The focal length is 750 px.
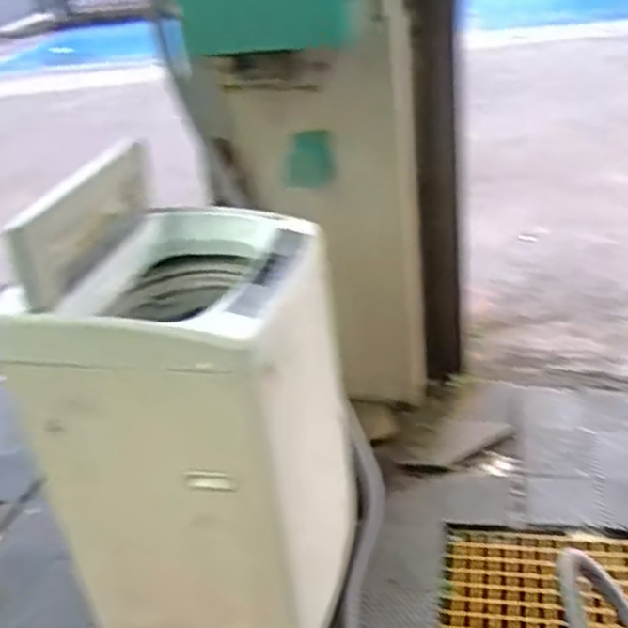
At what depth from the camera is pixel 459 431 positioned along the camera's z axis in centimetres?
213.9

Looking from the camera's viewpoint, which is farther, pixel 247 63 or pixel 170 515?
pixel 247 63

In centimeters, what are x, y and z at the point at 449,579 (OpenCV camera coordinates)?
(32.8, 64.0, 183.5)

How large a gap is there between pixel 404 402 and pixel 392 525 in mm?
428

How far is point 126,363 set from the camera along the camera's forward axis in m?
1.36

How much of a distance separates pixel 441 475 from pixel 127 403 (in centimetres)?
101.7

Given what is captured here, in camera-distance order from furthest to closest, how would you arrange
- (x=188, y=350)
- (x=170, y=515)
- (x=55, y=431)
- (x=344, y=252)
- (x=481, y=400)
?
(x=481, y=400) → (x=344, y=252) → (x=170, y=515) → (x=55, y=431) → (x=188, y=350)

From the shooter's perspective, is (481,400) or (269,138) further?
(481,400)

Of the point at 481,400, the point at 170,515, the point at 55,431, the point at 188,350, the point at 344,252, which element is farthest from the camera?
the point at 481,400

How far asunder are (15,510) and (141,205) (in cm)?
113.2

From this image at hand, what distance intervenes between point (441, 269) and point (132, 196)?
105.2 cm

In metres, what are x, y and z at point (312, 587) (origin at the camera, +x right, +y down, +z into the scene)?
(-0.003, 0.616, 1.715)

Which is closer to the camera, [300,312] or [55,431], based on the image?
[55,431]

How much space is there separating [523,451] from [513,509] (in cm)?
22.3

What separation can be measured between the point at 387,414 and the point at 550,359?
707 mm

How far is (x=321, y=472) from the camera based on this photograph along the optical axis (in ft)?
6.23

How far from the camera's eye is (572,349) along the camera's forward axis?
270.1cm

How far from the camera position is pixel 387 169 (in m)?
2.02

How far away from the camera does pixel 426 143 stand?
2.06m

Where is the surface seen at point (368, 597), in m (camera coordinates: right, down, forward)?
(0.126, 0.660, 1.772)

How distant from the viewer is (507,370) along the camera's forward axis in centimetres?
244.2

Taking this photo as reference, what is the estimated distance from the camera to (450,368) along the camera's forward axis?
2.37m

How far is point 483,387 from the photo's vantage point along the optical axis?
7.739 feet
